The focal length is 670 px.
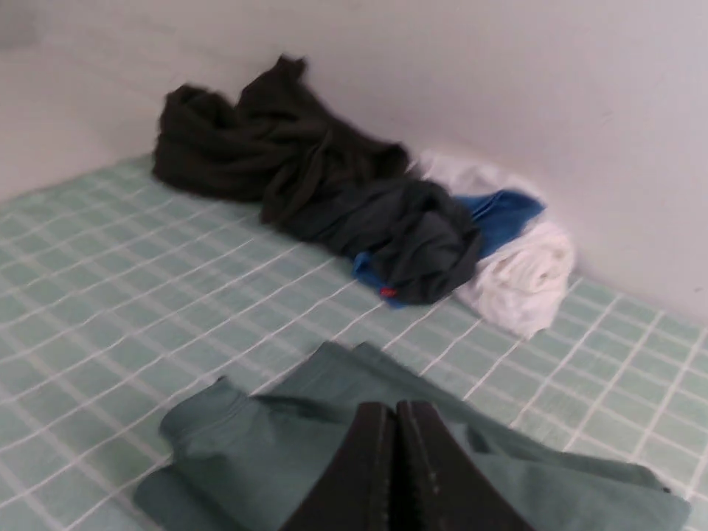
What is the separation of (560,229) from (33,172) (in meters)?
0.73

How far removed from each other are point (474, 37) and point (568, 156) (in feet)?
0.57

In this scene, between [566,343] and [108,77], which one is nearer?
[566,343]

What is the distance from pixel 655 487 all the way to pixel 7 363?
55.5cm

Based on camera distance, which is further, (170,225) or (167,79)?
(167,79)

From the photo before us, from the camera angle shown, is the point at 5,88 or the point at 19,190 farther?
the point at 5,88

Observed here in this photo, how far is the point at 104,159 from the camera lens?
1024mm

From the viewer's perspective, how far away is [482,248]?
30.15 inches

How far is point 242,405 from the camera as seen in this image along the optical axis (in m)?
0.51

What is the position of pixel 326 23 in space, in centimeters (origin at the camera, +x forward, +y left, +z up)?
(91.3, 3.7, 32.6)

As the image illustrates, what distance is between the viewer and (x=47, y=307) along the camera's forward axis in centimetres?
69.4

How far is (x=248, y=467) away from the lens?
1.507 feet

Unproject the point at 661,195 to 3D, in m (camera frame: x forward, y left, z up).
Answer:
(0.713, -0.329, 0.075)

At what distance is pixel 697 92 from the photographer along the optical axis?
0.65m

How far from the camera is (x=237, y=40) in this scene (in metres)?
1.05

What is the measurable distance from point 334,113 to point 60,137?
450 millimetres

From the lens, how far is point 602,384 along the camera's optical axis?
63.7cm

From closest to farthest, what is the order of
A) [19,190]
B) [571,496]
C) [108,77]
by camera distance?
[571,496], [19,190], [108,77]

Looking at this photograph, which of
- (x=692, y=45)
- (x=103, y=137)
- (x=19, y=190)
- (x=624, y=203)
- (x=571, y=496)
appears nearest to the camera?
(x=571, y=496)

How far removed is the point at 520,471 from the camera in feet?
1.56

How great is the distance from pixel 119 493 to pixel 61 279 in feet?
1.04

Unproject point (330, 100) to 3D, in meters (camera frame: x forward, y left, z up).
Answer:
(0.972, 0.033, 0.238)

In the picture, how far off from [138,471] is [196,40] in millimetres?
798
